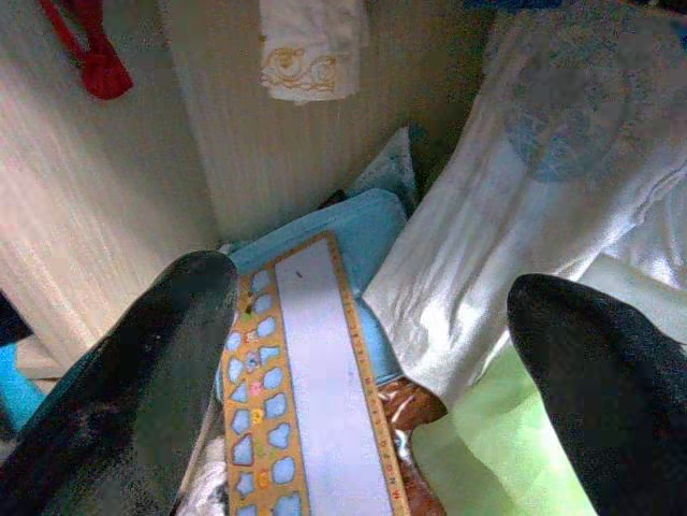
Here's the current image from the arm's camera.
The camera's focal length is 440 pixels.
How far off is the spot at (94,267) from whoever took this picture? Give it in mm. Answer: I'd estimate 345 mm.
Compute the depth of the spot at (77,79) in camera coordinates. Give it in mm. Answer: I'd say 317 mm.
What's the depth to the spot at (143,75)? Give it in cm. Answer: About 40.8 cm from the camera.
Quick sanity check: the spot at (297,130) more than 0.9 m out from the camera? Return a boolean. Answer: False
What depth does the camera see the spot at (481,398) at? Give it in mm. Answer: 370 mm, roughly.
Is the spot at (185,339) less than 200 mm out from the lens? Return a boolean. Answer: True
